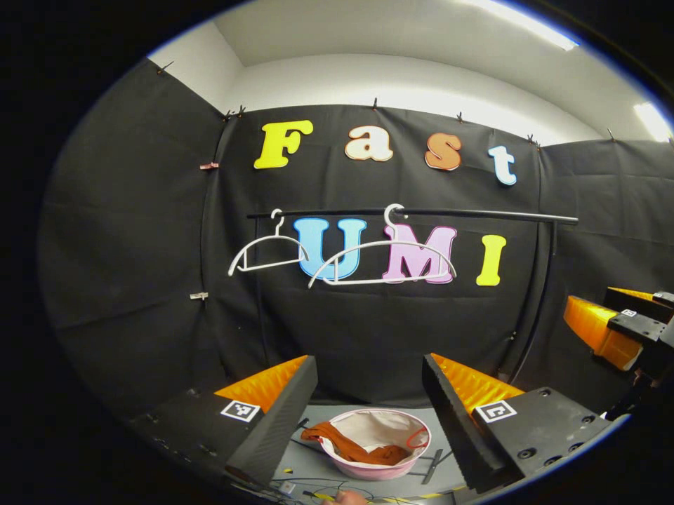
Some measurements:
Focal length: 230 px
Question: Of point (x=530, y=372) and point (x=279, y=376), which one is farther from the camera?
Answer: point (x=530, y=372)

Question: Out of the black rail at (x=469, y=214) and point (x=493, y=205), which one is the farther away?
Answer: point (x=493, y=205)

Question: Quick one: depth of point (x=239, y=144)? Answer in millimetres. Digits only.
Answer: 1051

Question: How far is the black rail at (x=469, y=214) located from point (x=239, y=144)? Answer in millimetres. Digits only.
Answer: 1222

